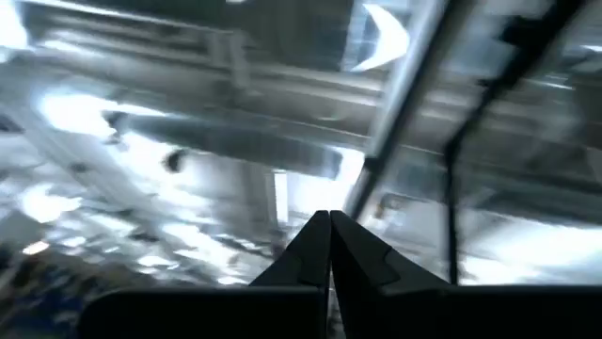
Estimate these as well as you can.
- more remote of the surface at [321, 217] and the surface at [360, 262]: The surface at [321, 217].
- the surface at [502, 295] observed depth: 35 millimetres.
- depth reading for the surface at [371, 285]: 61 millimetres.
